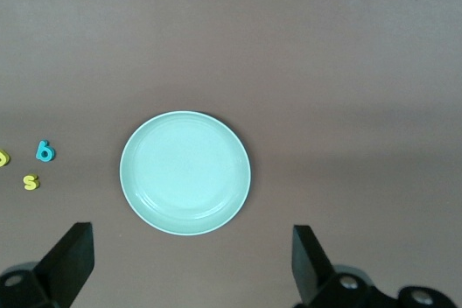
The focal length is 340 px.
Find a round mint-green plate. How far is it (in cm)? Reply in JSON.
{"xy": [185, 171], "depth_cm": 52.9}
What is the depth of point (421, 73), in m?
0.49
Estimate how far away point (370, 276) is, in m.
0.55
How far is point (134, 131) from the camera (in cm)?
52.7
